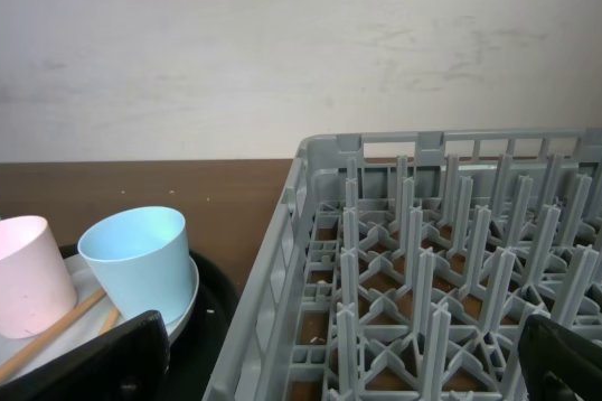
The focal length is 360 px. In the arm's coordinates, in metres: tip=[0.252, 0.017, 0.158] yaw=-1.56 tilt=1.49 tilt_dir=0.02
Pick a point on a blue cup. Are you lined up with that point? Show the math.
Blue cup: pixel (140, 267)
Spot straight below the gripper: below the picture
Offset right in the picture ~ -0.151 m
Offset up in the picture ~ 0.139 m
Picture right, in the arm's axes = (cos(yaw), sin(yaw)) = (cos(-1.56), sin(-1.56)) = (0.011, -1.000)
Picture up, in the arm's axes = (-sin(yaw), cos(yaw)) = (1.000, 0.011)
Move = offset right * picture right + offset up * picture up = -0.151 * (0.011, -1.000) + 0.139 * (1.000, 0.011) = (0.137, 0.153) m
New position = tip + move = (0.252, 0.017) + (0.137, 0.153) = (0.389, 0.170) m
Distance to move = sqrt(0.137**2 + 0.153**2) = 0.205 m
Lined up (within 0.02 m)? 0.205 >= 0.02, so no
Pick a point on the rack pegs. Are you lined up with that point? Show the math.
Rack pegs: pixel (498, 283)
Spot straight below the gripper: below the picture
Offset right in the picture ~ 0.108 m
Offset up in the picture ~ 0.134 m
Picture right, in the arm's axes = (cos(yaw), sin(yaw)) = (cos(-1.56), sin(-1.56)) = (0.011, -1.000)
Picture up, in the arm's axes = (-sin(yaw), cos(yaw)) = (1.000, 0.011)
Move = offset right * picture right + offset up * picture up = 0.108 * (0.011, -1.000) + 0.134 * (1.000, 0.011) = (0.135, -0.107) m
New position = tip + move = (0.252, 0.017) + (0.135, -0.107) = (0.387, -0.090) m
Distance to move = sqrt(0.135**2 + (-0.107)**2) = 0.172 m
Lined up (within 0.02 m)? 0.172 >= 0.02, so no
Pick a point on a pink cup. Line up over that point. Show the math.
Pink cup: pixel (24, 277)
Spot straight below the gripper: below the picture
Offset right in the picture ~ -0.250 m
Offset up in the picture ~ 0.146 m
Picture right, in the arm's axes = (cos(yaw), sin(yaw)) = (cos(-1.56), sin(-1.56)) = (0.011, -1.000)
Picture up, in the arm's axes = (-sin(yaw), cos(yaw)) = (1.000, 0.011)
Move = offset right * picture right + offset up * picture up = -0.250 * (0.011, -1.000) + 0.146 * (1.000, 0.011) = (0.143, 0.252) m
New position = tip + move = (0.252, 0.017) + (0.143, 0.252) = (0.395, 0.269) m
Distance to move = sqrt(0.143**2 + 0.252**2) = 0.290 m
Lined up before the move (within 0.02 m)? 0.290 >= 0.02, so no
